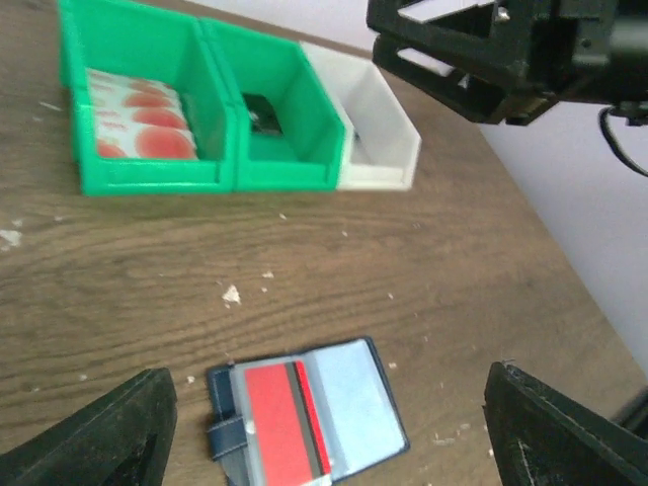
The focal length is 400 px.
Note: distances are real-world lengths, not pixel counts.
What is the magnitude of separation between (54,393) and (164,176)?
0.174 m

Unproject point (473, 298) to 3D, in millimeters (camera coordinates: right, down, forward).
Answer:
(184, 65, 501)

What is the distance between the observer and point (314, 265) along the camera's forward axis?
402 mm

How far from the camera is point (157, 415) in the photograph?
0.085 metres

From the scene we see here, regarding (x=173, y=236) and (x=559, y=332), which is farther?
(x=559, y=332)

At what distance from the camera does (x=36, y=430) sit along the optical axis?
0.232 metres

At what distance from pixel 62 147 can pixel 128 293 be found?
147 mm

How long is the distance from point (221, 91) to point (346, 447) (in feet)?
1.040

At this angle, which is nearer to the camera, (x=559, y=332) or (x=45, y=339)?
(x=45, y=339)

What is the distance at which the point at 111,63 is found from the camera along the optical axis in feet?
1.284

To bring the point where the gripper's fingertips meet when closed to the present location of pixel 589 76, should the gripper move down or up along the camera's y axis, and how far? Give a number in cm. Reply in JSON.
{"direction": "up", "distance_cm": 10.7}

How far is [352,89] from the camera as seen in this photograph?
0.556m

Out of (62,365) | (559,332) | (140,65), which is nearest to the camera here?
(62,365)

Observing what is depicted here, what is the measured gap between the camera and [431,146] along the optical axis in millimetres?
662

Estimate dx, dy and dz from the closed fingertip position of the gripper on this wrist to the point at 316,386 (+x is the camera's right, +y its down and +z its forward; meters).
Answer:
(-0.010, 0.078, 0.224)

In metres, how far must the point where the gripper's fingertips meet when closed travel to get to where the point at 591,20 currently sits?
0.174

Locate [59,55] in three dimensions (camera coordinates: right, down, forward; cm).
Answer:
(-26.6, -18.9, 38.7)

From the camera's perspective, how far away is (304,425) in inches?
11.74

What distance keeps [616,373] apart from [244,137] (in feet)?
2.008

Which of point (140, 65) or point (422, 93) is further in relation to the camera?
point (422, 93)

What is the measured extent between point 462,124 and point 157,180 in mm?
631

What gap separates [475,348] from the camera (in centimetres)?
45.4

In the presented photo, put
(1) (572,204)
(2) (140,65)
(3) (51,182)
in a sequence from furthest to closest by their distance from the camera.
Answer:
(1) (572,204) > (2) (140,65) > (3) (51,182)

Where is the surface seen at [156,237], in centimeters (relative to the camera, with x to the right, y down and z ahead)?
(-14.5, -0.8, 33.4)

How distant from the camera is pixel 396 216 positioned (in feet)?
1.682

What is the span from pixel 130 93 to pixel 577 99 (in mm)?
386

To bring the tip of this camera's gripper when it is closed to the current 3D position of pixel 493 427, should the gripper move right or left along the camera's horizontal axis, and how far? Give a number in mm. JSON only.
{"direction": "right", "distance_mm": 37}
